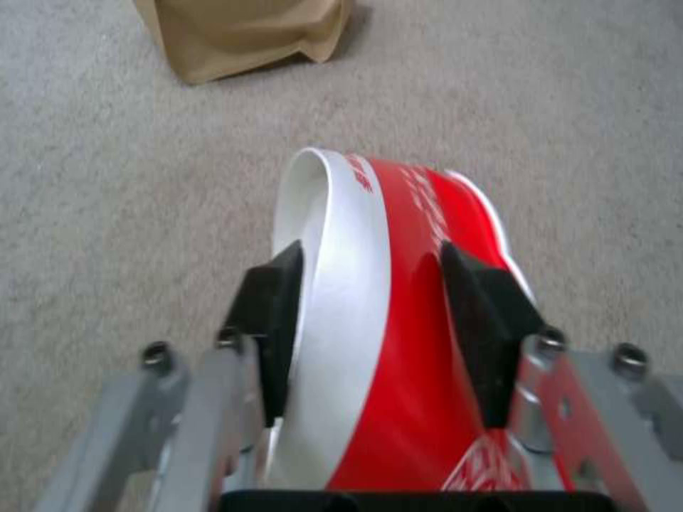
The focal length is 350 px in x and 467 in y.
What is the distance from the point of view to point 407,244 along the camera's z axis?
12.7 centimetres

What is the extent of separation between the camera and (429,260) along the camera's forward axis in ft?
0.42

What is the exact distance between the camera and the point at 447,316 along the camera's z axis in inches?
4.89

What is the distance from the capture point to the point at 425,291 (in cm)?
12.3

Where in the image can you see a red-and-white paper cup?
(398, 312)

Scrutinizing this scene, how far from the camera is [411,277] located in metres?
0.12
